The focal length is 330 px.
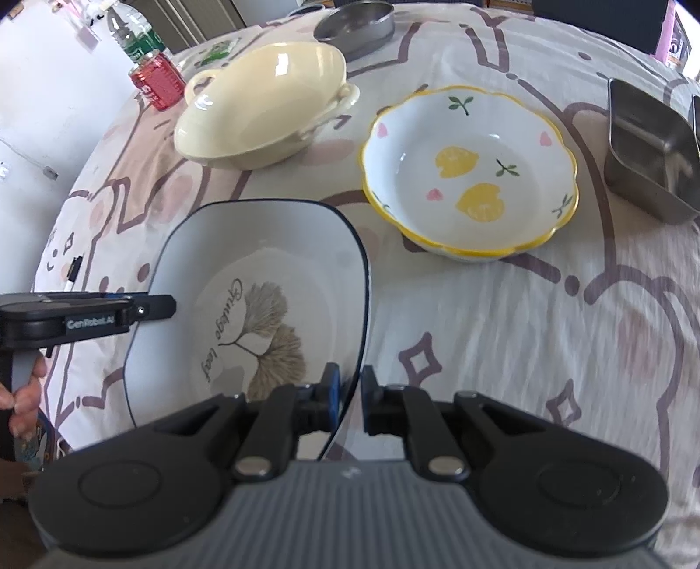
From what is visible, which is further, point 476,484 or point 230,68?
point 230,68

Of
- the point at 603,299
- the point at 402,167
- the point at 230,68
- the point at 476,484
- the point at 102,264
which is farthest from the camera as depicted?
the point at 102,264

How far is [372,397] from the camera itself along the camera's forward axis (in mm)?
99

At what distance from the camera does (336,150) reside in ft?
0.879

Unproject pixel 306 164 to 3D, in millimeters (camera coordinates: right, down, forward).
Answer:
(-38, -118, 271)

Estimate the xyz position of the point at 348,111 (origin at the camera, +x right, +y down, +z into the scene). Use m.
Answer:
(-0.001, -0.181, 0.282)

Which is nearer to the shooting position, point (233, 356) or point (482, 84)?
point (233, 356)

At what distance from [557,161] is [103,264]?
1.543ft

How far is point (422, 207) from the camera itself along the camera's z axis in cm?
22.9

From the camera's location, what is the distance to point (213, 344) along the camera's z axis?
0.208 meters

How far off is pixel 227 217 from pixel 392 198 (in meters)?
0.115

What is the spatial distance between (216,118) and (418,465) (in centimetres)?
37.3

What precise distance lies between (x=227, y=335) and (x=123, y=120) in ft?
1.813

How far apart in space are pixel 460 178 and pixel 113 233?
0.393 meters

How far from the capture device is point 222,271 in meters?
0.214

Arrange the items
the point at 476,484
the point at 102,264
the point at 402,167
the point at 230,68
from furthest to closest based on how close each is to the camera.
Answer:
the point at 102,264 → the point at 230,68 → the point at 402,167 → the point at 476,484

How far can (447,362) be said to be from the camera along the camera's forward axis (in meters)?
0.196

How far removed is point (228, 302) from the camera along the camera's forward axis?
0.210m

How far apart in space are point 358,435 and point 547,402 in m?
0.123

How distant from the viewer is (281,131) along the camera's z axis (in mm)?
293

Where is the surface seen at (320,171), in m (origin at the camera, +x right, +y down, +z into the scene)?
(-0.025, -0.108, 0.265)

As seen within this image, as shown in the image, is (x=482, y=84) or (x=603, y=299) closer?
(x=603, y=299)

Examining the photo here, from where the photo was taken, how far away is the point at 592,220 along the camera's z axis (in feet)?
0.640
